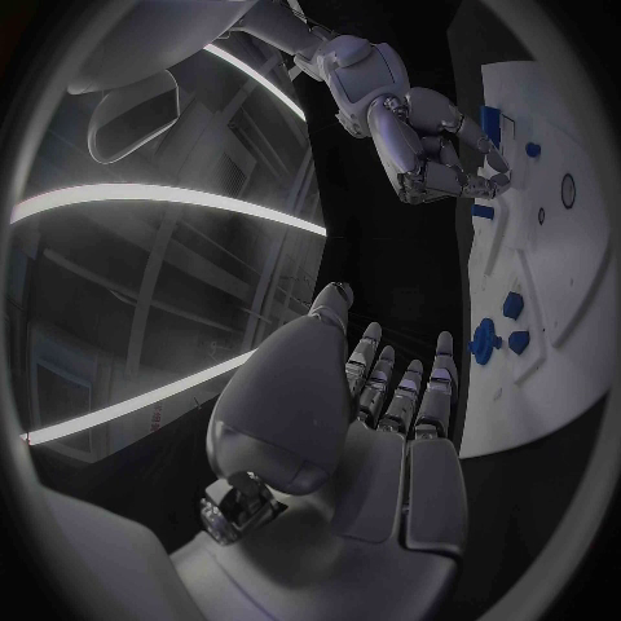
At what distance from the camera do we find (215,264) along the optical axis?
2435 millimetres

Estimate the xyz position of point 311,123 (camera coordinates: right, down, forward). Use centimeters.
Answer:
(-1.2, -131.6, 122.8)

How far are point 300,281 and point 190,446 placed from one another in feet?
11.93

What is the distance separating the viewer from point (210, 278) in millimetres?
2392

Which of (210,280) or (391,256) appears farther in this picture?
(210,280)

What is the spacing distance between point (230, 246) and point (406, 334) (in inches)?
104.25

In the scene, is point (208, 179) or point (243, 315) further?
point (243, 315)

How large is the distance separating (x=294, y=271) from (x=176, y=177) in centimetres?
267.9

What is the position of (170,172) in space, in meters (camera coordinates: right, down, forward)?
(-1.818, -1.416, 1.570)

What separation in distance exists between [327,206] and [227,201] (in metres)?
1.04

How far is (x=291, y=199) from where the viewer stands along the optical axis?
3.35 m

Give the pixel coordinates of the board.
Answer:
(544, 377)

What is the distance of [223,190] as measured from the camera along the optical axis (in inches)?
88.29

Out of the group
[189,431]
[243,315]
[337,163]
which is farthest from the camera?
[243,315]

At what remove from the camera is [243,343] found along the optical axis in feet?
10.47

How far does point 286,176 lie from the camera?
3201 millimetres

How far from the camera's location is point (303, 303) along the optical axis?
4227 millimetres

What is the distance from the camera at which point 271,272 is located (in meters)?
3.46
